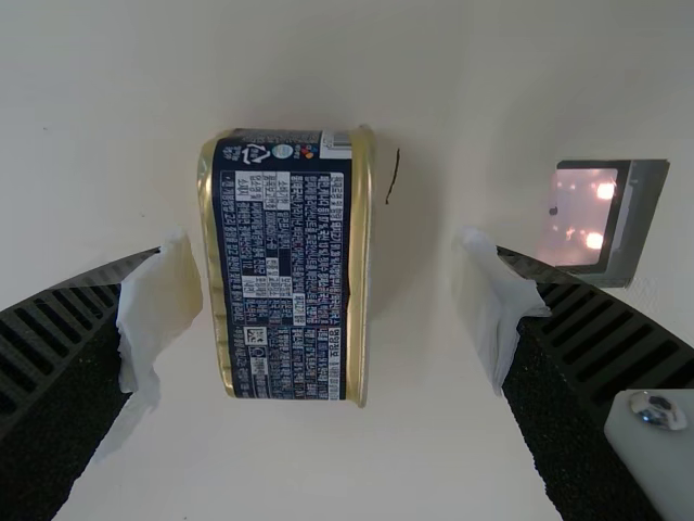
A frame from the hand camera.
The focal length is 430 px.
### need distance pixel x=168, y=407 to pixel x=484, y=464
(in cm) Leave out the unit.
18.0

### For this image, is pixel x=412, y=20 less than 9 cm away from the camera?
no

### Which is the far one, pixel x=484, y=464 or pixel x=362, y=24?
pixel x=484, y=464

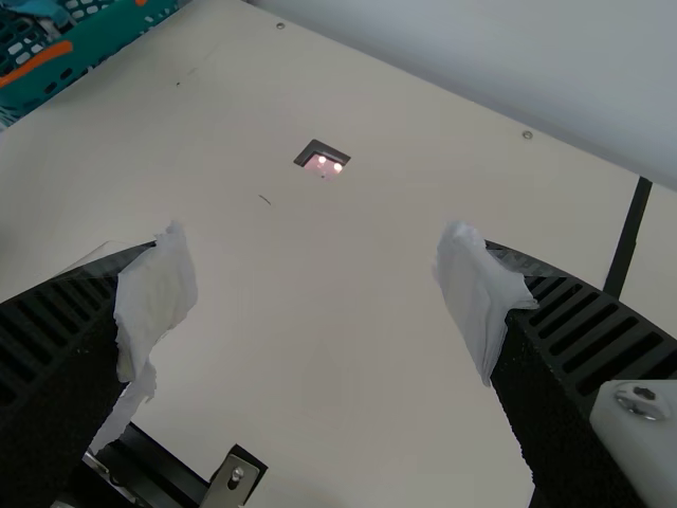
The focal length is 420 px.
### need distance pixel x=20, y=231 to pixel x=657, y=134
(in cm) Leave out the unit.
83.4

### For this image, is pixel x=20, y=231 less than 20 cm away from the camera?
no

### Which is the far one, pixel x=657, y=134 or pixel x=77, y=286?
pixel x=657, y=134

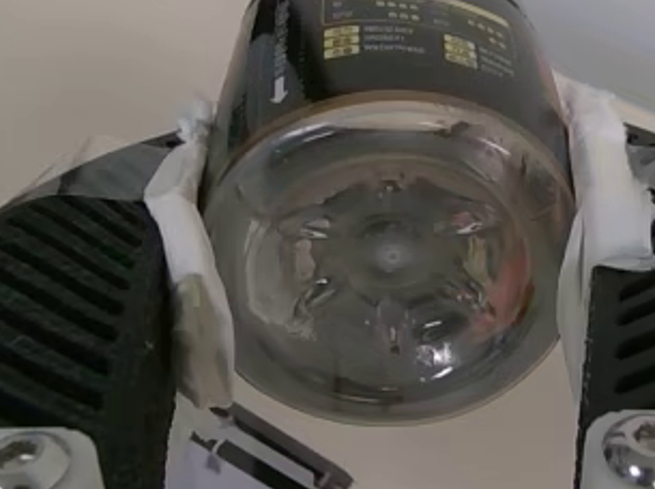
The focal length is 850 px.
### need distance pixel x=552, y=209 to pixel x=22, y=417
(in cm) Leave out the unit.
6.7

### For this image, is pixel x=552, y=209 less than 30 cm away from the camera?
yes

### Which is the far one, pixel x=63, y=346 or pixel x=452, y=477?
pixel x=452, y=477

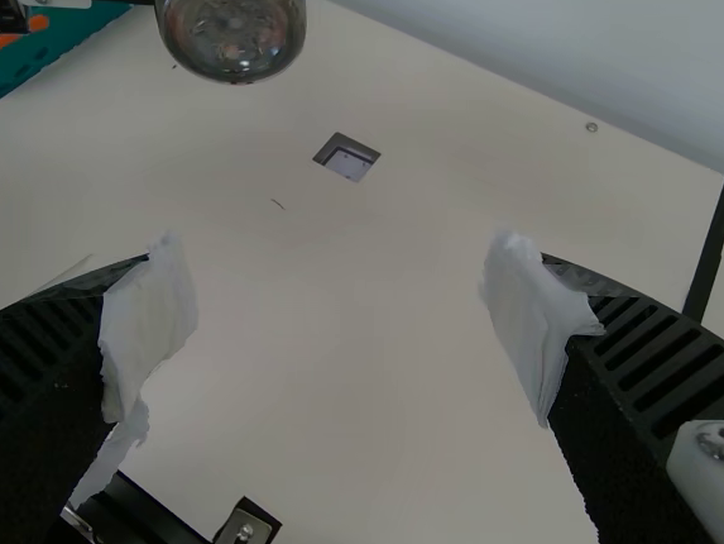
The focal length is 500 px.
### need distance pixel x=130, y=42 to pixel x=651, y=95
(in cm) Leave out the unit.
65.8

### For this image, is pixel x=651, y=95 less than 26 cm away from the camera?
no

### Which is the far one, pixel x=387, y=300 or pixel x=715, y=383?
pixel x=387, y=300

